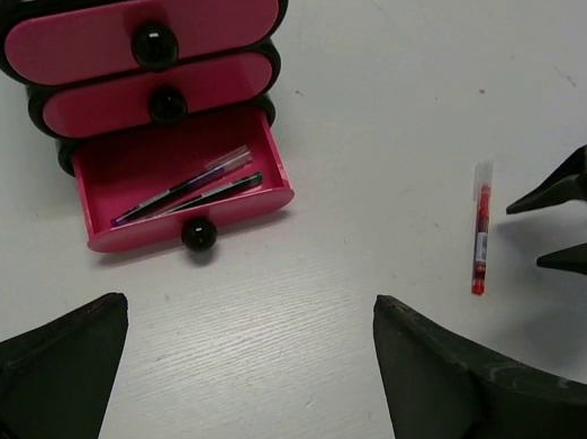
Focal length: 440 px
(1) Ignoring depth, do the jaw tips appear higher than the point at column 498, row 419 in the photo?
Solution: Yes.
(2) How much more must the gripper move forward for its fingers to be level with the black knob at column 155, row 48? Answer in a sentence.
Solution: Looking down the gripper's axis, the fingertips are behind the black knob at column 155, row 48 by 7.7 inches.
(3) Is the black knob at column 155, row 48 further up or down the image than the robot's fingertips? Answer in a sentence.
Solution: The black knob at column 155, row 48 is further up in the image.
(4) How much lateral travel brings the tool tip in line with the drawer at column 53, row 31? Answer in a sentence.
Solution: The left/right displacement of the drawer at column 53, row 31 relative to the tool tip is 4.9 inches to the left.
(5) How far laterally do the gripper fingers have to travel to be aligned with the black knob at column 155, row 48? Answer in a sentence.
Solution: To line the gripper up with the black knob at column 155, row 48, it needs to move 2.5 inches to the left.
